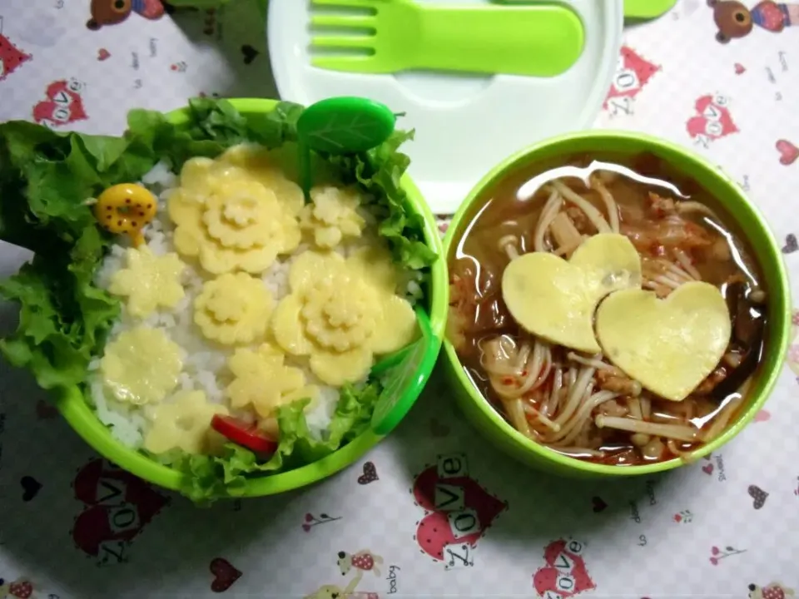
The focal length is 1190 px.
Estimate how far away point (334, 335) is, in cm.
35.7
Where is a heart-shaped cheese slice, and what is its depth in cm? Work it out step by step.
Location: (665, 336)
Opposite edges: (597, 336), (728, 336)
Apparent span = 728 - 597 = 131 px
Actual span ≈ 4.3 cm
Distance from the camera = focal length · actual span / apparent span = 1190 · 4.3 / 131 = 39.1 cm
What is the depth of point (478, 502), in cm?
40.1
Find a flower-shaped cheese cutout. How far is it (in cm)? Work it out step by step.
Location: (342, 314)
Opposite edges: (282, 299), (415, 334)
Apparent span = √((415 - 282)² + (334 - 299)²) = 138 px
Actual span ≈ 4.2 cm
Distance from the camera = focal length · actual span / apparent span = 1190 · 4.2 / 138 = 36.2 cm
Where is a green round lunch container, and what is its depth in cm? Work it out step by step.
Location: (342, 454)
Opposite edges: (129, 471), (445, 264)
Apparent span = √((445 - 129)² + (471 - 264)²) = 378 px
Actual span ≈ 11.0 cm
Distance from the camera = focal length · actual span / apparent span = 1190 · 11.0 / 378 = 34.6 cm
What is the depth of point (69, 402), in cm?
34.5
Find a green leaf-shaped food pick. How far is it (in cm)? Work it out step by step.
Location: (404, 376)
Opposite edges: (378, 433), (429, 319)
Apparent span = √((429 - 378)² + (433 - 319)²) = 125 px
Actual span ≈ 3.5 cm
Distance from the camera = focal length · actual span / apparent span = 1190 · 3.5 / 125 = 33.3 cm
